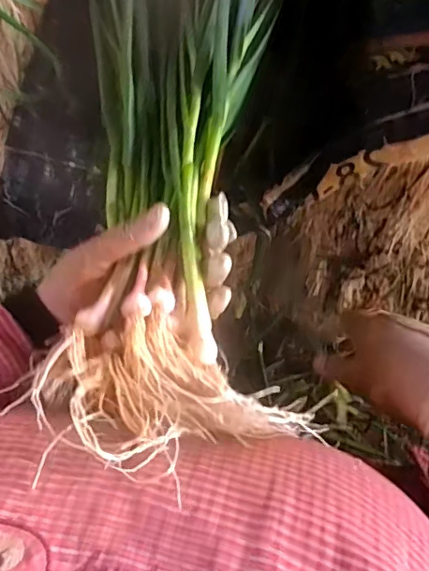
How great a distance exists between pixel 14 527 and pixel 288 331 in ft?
2.116

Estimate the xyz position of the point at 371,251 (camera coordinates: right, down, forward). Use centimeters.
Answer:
(17.9, -4.0, 61.9)

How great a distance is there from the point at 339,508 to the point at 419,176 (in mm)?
315

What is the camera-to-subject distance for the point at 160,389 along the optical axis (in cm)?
29.6

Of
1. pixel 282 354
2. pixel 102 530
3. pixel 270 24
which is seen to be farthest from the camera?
pixel 282 354

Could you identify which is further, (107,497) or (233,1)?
(233,1)

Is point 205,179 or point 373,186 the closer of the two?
point 205,179

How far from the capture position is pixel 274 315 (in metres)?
0.843

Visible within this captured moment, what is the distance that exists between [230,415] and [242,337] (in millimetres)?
554

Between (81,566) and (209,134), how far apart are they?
28.2 cm

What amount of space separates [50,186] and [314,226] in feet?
1.000

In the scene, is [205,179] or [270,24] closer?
[205,179]

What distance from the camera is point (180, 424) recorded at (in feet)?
0.947

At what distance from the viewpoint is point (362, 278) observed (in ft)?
2.112

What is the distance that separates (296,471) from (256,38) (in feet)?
1.118

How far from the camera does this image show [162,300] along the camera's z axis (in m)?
0.315

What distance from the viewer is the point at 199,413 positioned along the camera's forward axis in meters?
0.293

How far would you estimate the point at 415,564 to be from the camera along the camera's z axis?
25.4 centimetres

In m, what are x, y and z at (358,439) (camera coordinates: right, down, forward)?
(0.220, 0.235, 0.842)

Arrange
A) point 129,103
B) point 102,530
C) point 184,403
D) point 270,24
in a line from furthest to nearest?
point 270,24, point 129,103, point 184,403, point 102,530

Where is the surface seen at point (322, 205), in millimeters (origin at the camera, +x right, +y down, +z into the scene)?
(123, -92, 610)

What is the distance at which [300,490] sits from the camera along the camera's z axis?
0.265 metres

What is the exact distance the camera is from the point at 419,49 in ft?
1.488
